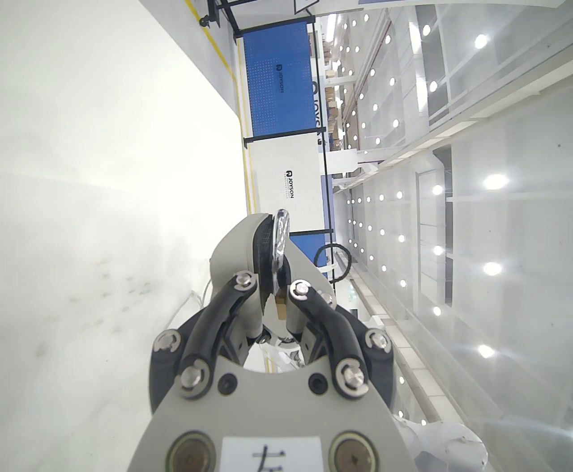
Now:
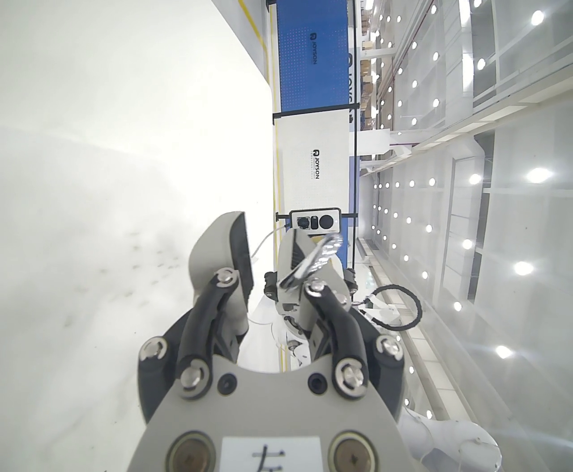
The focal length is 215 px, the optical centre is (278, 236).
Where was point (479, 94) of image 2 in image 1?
[433, 113]
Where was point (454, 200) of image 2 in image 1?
[421, 210]
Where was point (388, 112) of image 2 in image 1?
[354, 134]
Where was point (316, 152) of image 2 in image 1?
[289, 173]
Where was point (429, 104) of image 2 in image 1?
[389, 125]
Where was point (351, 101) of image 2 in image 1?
[318, 125]
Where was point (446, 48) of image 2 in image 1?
[401, 73]
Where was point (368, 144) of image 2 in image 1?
[338, 163]
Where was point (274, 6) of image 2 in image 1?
[241, 40]
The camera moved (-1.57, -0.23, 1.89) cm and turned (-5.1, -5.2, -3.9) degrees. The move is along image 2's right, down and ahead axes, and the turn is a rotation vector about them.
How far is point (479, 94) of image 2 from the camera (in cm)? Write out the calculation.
Match in image 1: (433, 113)
Lens distortion: too large to triangulate
Depth by eye ≈ 349.1 cm
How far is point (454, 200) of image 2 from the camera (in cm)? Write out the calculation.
Match in image 1: (421, 210)
Lens distortion: too large to triangulate
Depth by eye ≈ 437.2 cm
